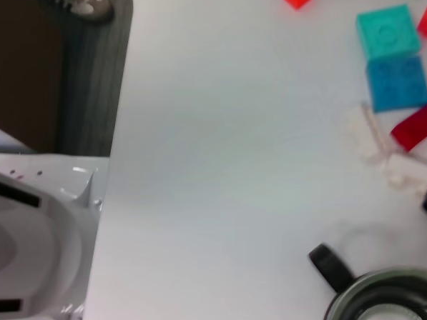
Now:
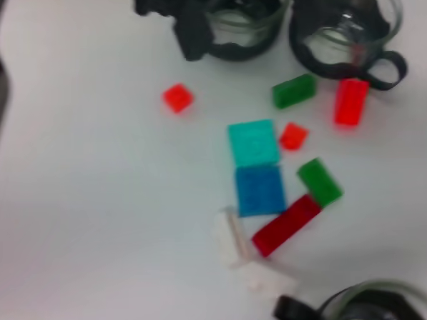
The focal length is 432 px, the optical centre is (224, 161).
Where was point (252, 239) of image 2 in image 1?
[391, 134]
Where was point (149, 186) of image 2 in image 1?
[274, 88]
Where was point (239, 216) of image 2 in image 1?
[374, 111]
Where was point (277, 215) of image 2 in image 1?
[419, 108]
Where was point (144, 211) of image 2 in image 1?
[271, 112]
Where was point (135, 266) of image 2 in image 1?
[267, 165]
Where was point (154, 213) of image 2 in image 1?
[282, 113]
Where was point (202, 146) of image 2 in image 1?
[328, 43]
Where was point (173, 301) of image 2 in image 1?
[309, 198]
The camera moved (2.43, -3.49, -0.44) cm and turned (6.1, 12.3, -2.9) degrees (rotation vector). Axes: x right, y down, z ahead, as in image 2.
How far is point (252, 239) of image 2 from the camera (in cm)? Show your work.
Match in image 1: (391, 134)
Lens distortion: small
Corrected for the turn = (391, 134) rotated by (-6.1, -12.3, 2.9) degrees = (291, 186)
Shift in y = 186 − 239 = -53 px
Pixels from centre = 186 − 161 = 25 px
Depth = (focal length × move down − pixels from centre × move ahead) / shift = (432 × (-3.49) − 25 × (-0.44)) / (-53) = (-1507.68 − (-11)) / (-53) = -1496.68 / (-53) = 28.2 cm
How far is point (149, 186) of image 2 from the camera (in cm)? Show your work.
Match in image 1: (274, 88)
Lens distortion: small
Corrected for the turn = (274, 88) rotated by (-6.1, -12.3, 2.9) degrees = (183, 135)
Shift in y = 135 − 186 = -51 px
Pixels from centre = 135 − 161 = -26 px
Depth = (focal length × move down − pixels from centre × move ahead) / shift = (432 × (-3.49) − (-26) × (-0.44)) / (-51) = (-1507.68 − 11.44) / (-51) = -1519.12 / (-51) = 29.8 cm
